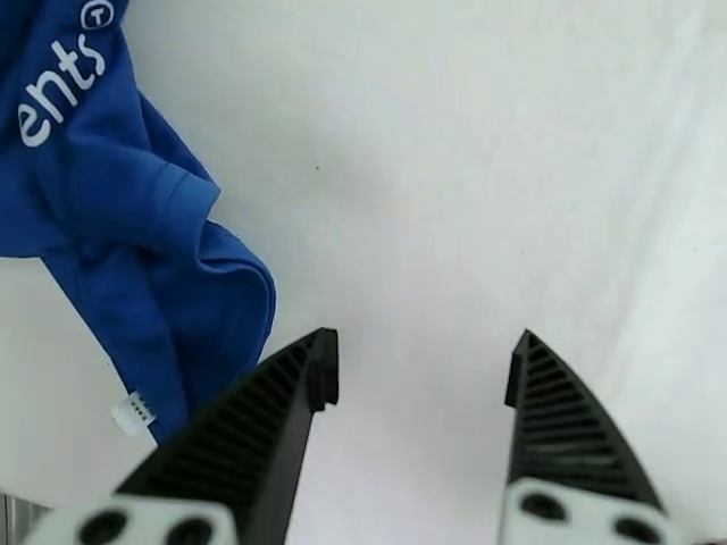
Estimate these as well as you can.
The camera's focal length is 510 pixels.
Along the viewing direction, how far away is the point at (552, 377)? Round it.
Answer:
0.11 meters.
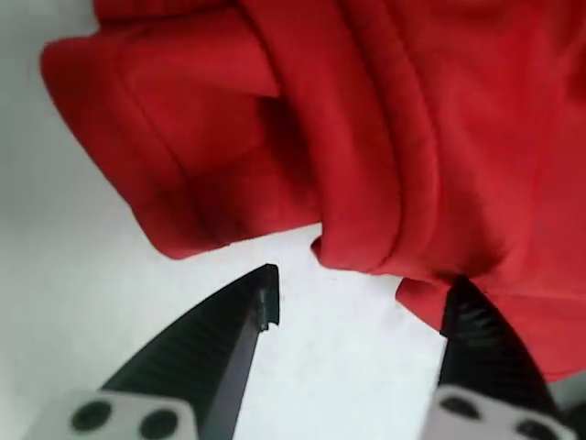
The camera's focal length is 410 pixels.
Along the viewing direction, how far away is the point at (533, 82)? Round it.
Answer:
0.11 meters.
